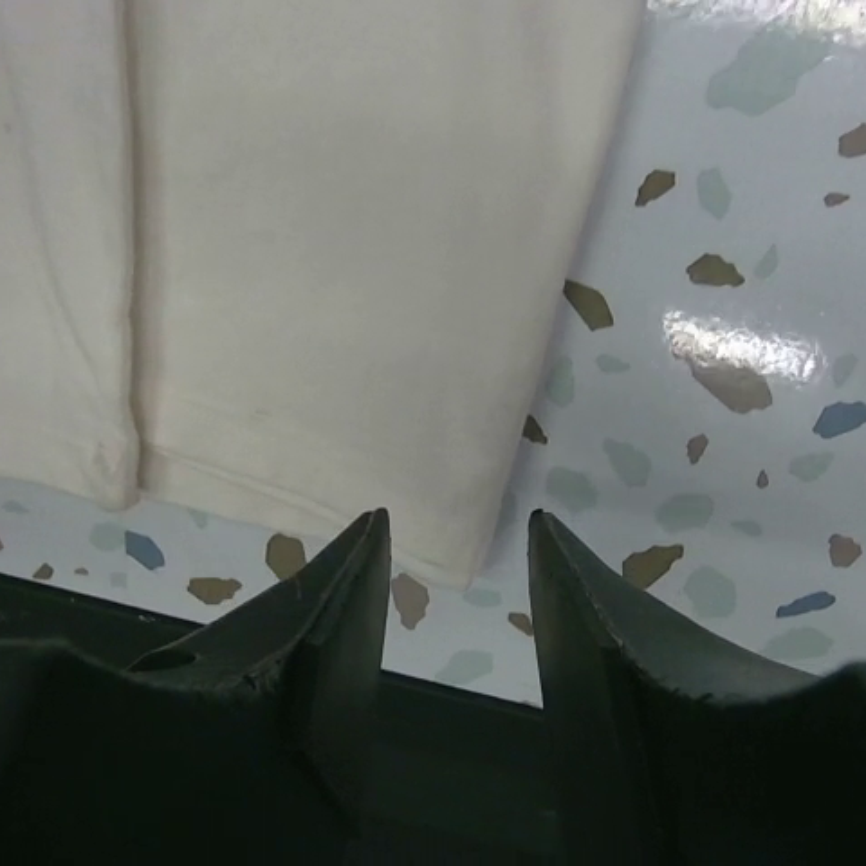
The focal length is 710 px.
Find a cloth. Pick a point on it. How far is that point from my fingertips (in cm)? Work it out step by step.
Where the fingertips would meet: at (457, 529), depth ≈ 14.9 cm
Cloth: at (367, 175), depth ≈ 17.2 cm
Forward = object depth − fingertip depth = 17.2 − 14.9 = 2.3 cm
Right of the fingertips ≈ -2.2 cm
Down from the fingertips ≈ -8.3 cm
Total distance = √(forward² + right² + down²) = √(2.3² + (-2.2)² + (-8.3)²) = 8.9 cm
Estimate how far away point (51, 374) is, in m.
0.21
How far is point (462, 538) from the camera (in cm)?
21.1
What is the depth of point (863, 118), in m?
0.15
